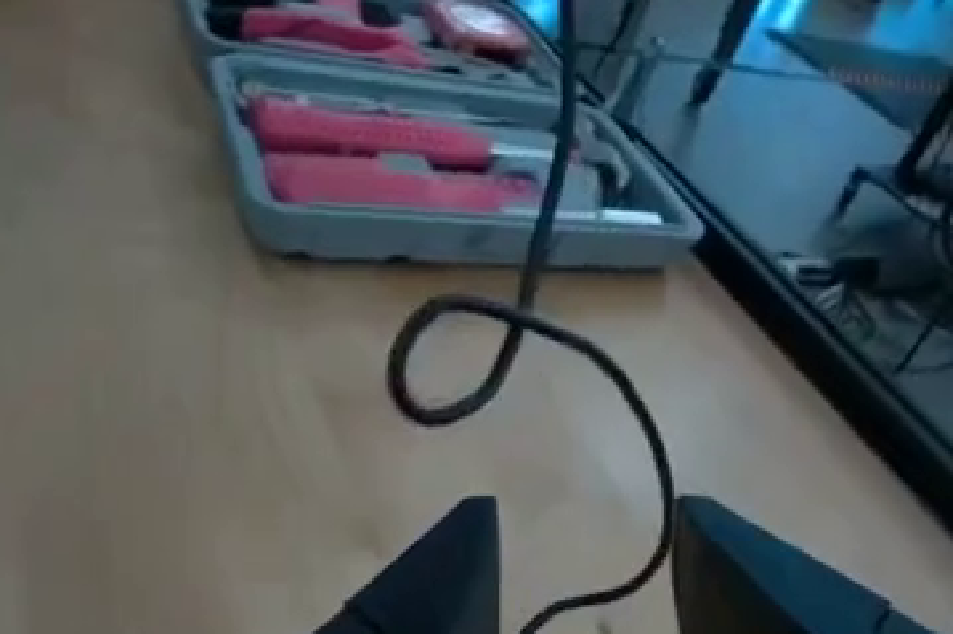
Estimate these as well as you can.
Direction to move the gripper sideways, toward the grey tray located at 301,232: left.
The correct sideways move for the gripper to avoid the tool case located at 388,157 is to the right.
